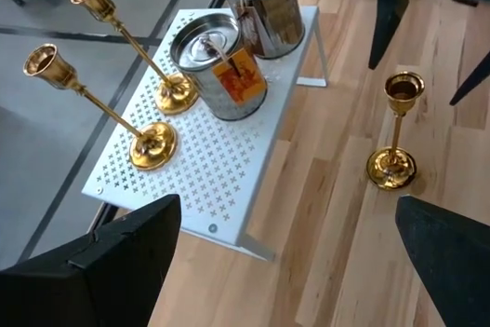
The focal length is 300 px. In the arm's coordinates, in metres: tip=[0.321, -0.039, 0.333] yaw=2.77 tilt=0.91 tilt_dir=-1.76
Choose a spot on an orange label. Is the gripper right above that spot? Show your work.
Orange label: at (237, 74)
Spot straight below the gripper: (331, 305)
Error right in the picture ~ -0.054 m
Error up in the picture ~ 0.177 m
Picture right, in the arm's axes = (cos(yaw), sin(yaw)) = (cos(2.77), sin(2.77)) = (-0.932, 0.363)
Picture up, in the arm's axes = (-sin(yaw), cos(yaw)) = (-0.363, -0.932)
Move = error right * picture right + error up * picture up = -0.054 * (-0.932, 0.363) + 0.177 * (-0.363, -0.932) = (-0.014, -0.185) m
Goal = tip + move = (0.321, -0.039) + (-0.014, -0.185) = (0.307, -0.224) m
Length of the move = sqrt((-0.014)**2 + (-0.185)**2) = 0.186 m
Lined up (within 0.02 m)? 0.186 >= 0.02, so no
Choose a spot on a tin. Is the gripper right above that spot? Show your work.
Tin: at (194, 57)
Spot straight below the gripper: (331, 305)
Error right in the picture ~ -0.096 m
Error up in the picture ~ 0.200 m
Picture right, in the arm's axes = (cos(yaw), sin(yaw)) = (cos(2.77), sin(2.77)) = (-0.932, 0.363)
Picture up, in the arm's axes = (-sin(yaw), cos(yaw)) = (-0.363, -0.932)
Move = error right * picture right + error up * picture up = -0.096 * (-0.932, 0.363) + 0.200 * (-0.363, -0.932) = (0.017, -0.221) m
Goal = tip + move = (0.321, -0.039) + (0.017, -0.221) = (0.338, -0.260) m
Length of the move = sqrt(0.017**2 + (-0.221)**2) = 0.222 m
Lined up (within 0.02 m)? 0.222 >= 0.02, so no
